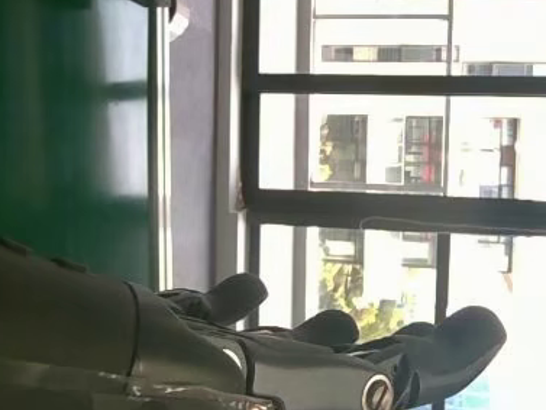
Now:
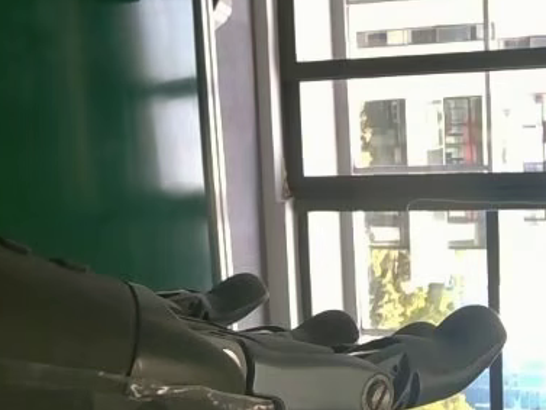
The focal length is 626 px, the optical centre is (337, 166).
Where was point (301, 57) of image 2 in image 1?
[264, 68]
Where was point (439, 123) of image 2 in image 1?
[399, 141]
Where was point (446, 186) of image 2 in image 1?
[402, 206]
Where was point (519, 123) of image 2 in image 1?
[477, 147]
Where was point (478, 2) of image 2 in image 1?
[443, 25]
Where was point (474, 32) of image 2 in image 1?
[438, 54]
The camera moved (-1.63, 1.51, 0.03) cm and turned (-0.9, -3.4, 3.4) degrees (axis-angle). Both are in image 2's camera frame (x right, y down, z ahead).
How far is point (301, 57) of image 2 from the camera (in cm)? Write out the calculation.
In image 1: (264, 68)
Lens distortion: small
Without the rotation = (264, 68) rotated by (0.9, 3.4, -3.4) degrees = (295, 62)
Parallax in x = 295 − 301 = -6 px, too small to triangulate
Depth by eye ≈ 236.5 cm
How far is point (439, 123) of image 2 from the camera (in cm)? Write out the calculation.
In image 1: (399, 141)
Lens distortion: small
Without the rotation = (399, 141) rotated by (0.9, 3.4, -3.4) degrees = (435, 126)
Parallax in x = 435 − 439 = -4 px, too small to triangulate
Depth by eye ≈ 214.0 cm
